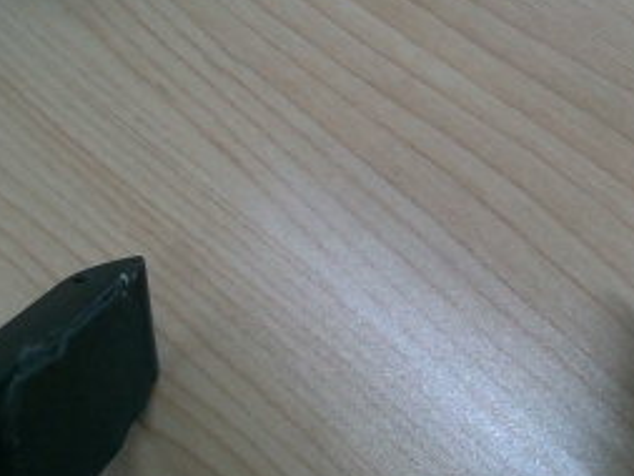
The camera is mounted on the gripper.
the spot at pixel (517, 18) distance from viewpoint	0.14m
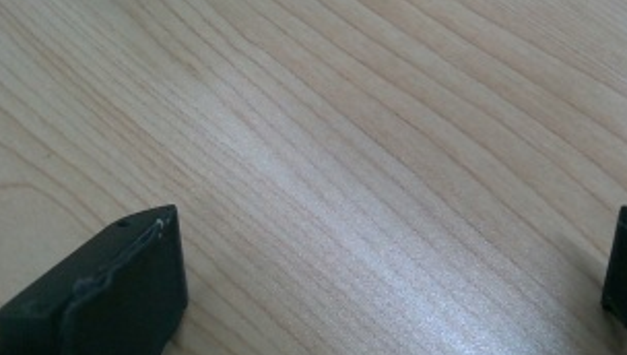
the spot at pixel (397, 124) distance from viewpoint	0.12m
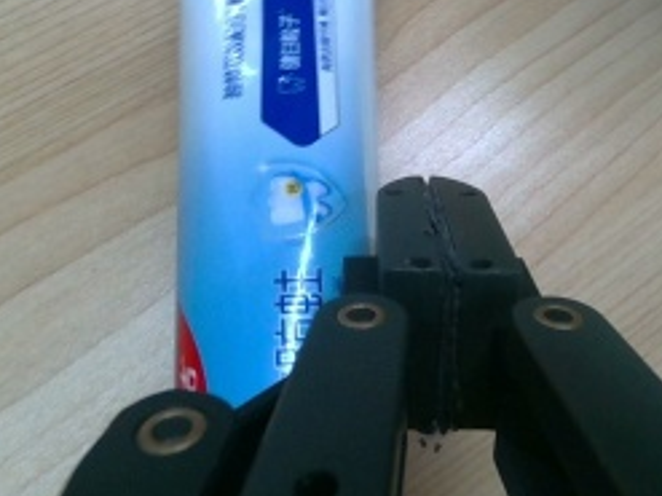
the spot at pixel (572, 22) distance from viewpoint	0.15m
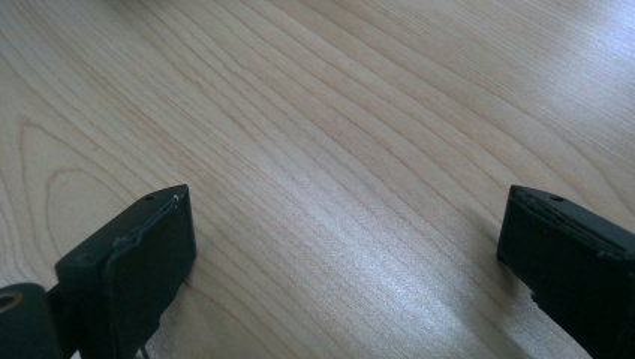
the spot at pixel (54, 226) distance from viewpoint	0.10m
